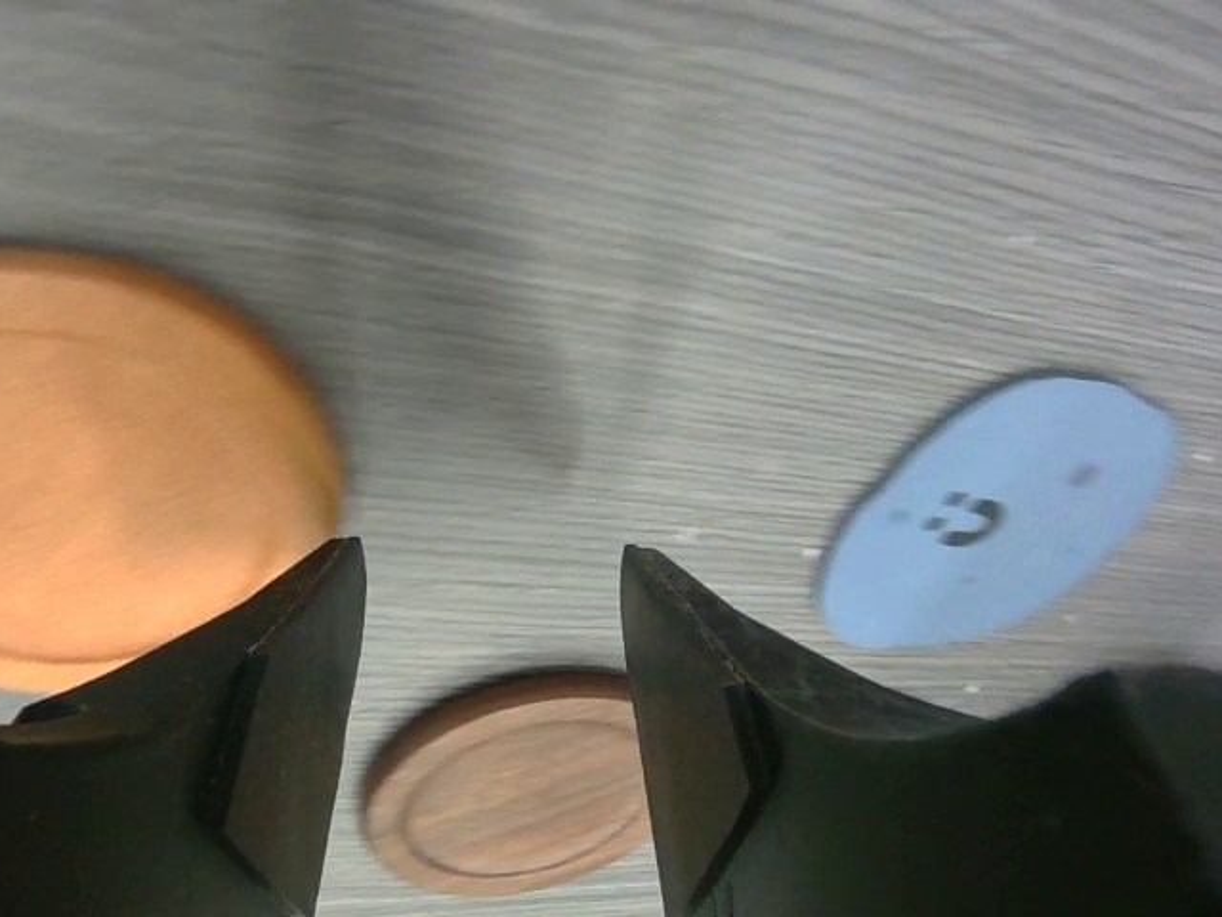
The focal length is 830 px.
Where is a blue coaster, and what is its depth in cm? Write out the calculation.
Position in the image: (1024, 488)
Edges: (867, 646), (1125, 388)
Span in pixels = sqrt((1125 - 867)^2 + (646 - 388)^2) = 365 px
Physical span ≈ 8.5 cm
Depth = focal length * physical span / span in pixels = 830 * 8.5 / 365 = 19.3 cm
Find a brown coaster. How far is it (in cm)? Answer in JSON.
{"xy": [41, 469], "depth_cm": 13.4}
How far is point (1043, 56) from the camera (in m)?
0.135
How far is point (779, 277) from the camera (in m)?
0.148
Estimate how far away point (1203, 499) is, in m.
0.213
